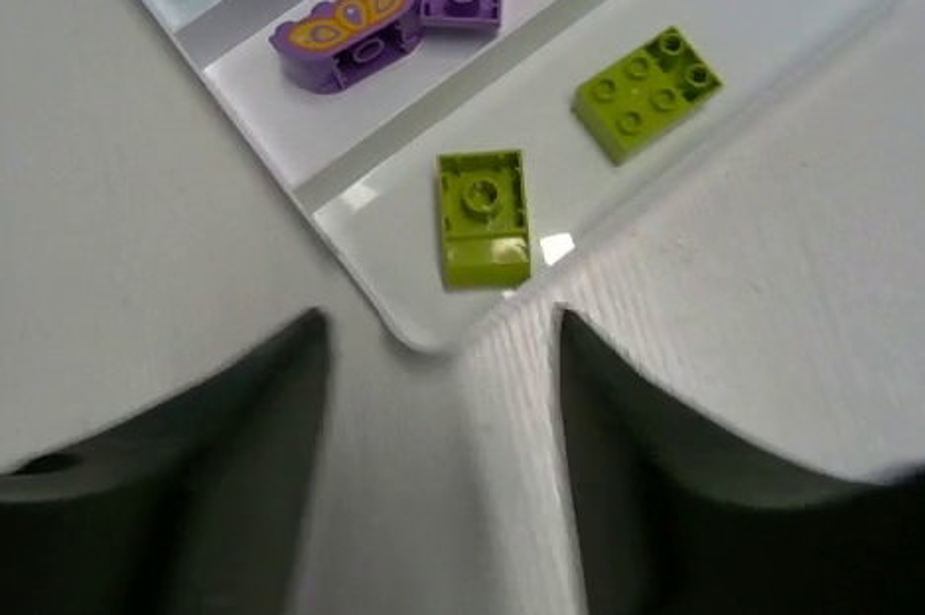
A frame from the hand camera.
**Question:** The yellow-green lego located at (484, 219) stays put; if you carried the studs-up yellow-green brick located at (638, 101) there, would you move it right or left across the image?
**Answer:** left

**Question:** Against the studs-up yellow-green brick located at (638, 101), is the yellow-green lego located at (484, 219) down or up in the picture?
**Answer:** down

**Question:** Is the width of the yellow-green lego located at (484, 219) larger than 5 cm? Yes or no?
**Answer:** No

**Question:** Would a finger opening of 5 cm be too small for the studs-up yellow-green brick located at (638, 101)? Yes or no?
**Answer:** No

